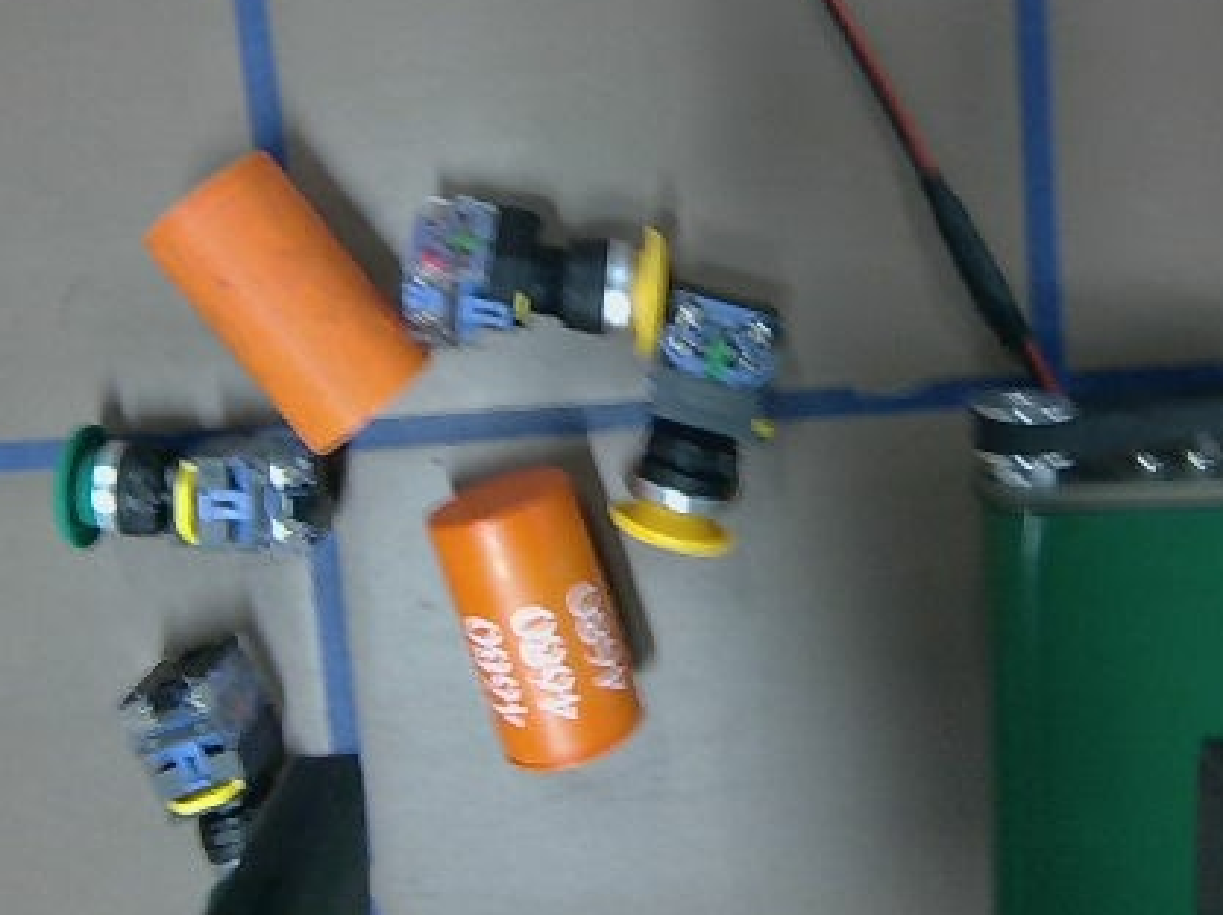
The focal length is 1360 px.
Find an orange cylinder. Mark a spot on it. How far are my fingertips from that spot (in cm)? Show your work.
Where the fingertips would meet: at (770, 777), depth ~ 16.0 cm
Orange cylinder: at (241, 241), depth ~ 38.8 cm
Forward = object depth - fingertip depth = 38.8 - 16.0 = 22.8 cm
Right of the fingertips ~ -13.3 cm
Down from the fingertips ~ -7.1 cm
Total distance = sqrt(forward**2 + right**2 + down**2) = sqrt(22.8**2 + (-13.3)**2 + (-7.1)**2) = 27.3 cm
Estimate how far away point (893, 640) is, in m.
0.448
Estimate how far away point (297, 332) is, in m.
0.392
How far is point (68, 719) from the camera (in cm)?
45.4
